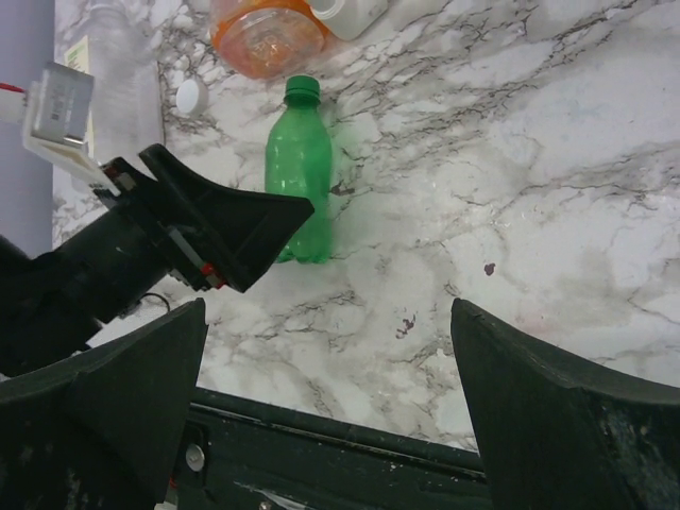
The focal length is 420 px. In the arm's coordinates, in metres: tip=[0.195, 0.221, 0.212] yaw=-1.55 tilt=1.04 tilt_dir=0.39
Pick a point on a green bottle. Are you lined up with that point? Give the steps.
Green bottle: at (299, 146)
Going straight down, the gripper lands at: (473, 296)
Offset right in the picture ~ -0.117 m
Offset up in the picture ~ 0.122 m
Picture right, in the arm's axes = (cos(yaw), sin(yaw)) = (cos(-1.55), sin(-1.55)) = (0.021, -1.000)
Picture up, in the arm's axes = (-sin(yaw), cos(yaw)) = (1.000, 0.021)
Move = offset right * picture right + offset up * picture up = -0.117 * (0.021, -1.000) + 0.122 * (1.000, 0.021) = (0.120, 0.120) m
New position = tip + move = (0.195, 0.221) + (0.120, 0.120) = (0.315, 0.341) m
Length of the move = sqrt(0.120**2 + 0.120**2) = 0.170 m
Lined up (within 0.02 m)? 0.170 >= 0.02, so no
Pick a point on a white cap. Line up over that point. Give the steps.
White cap: at (192, 92)
Going straight down, the gripper lands at: (473, 296)
Offset right in the picture ~ -0.293 m
Offset up in the picture ~ 0.227 m
Picture right, in the arm's axes = (cos(yaw), sin(yaw)) = (cos(-1.55), sin(-1.55)) = (0.021, -1.000)
Picture up, in the arm's axes = (-sin(yaw), cos(yaw)) = (1.000, 0.021)
Move = offset right * picture right + offset up * picture up = -0.293 * (0.021, -1.000) + 0.227 * (1.000, 0.021) = (0.221, 0.298) m
New position = tip + move = (0.195, 0.221) + (0.221, 0.298) = (0.416, 0.519) m
Length of the move = sqrt(0.221**2 + 0.298**2) = 0.371 m
Lined up before the move (within 0.02 m)? 0.371 >= 0.02, so no
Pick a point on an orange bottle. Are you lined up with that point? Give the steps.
Orange bottle: at (266, 37)
Going straight down, the gripper lands at: (473, 296)
Offset right in the picture ~ -0.153 m
Offset up in the picture ~ 0.226 m
Picture right, in the arm's axes = (cos(yaw), sin(yaw)) = (cos(-1.55), sin(-1.55)) = (0.021, -1.000)
Picture up, in the arm's axes = (-sin(yaw), cos(yaw)) = (1.000, 0.021)
Move = offset right * picture right + offset up * picture up = -0.153 * (0.021, -1.000) + 0.226 * (1.000, 0.021) = (0.223, 0.158) m
New position = tip + move = (0.195, 0.221) + (0.223, 0.158) = (0.418, 0.379) m
Length of the move = sqrt(0.223**2 + 0.158**2) = 0.273 m
Lined up (within 0.02 m)? 0.273 >= 0.02, so no
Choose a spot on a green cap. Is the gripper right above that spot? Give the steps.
Green cap: at (299, 85)
Going straight down, the gripper lands at: (473, 296)
Offset right in the picture ~ -0.120 m
Offset up in the picture ~ 0.176 m
Picture right, in the arm's axes = (cos(yaw), sin(yaw)) = (cos(-1.55), sin(-1.55)) = (0.021, -1.000)
Picture up, in the arm's axes = (-sin(yaw), cos(yaw)) = (1.000, 0.021)
Move = offset right * picture right + offset up * picture up = -0.120 * (0.021, -1.000) + 0.176 * (1.000, 0.021) = (0.173, 0.124) m
New position = tip + move = (0.195, 0.221) + (0.173, 0.124) = (0.368, 0.345) m
Length of the move = sqrt(0.173**2 + 0.124**2) = 0.213 m
Lined up (within 0.02 m)? 0.213 >= 0.02, so no
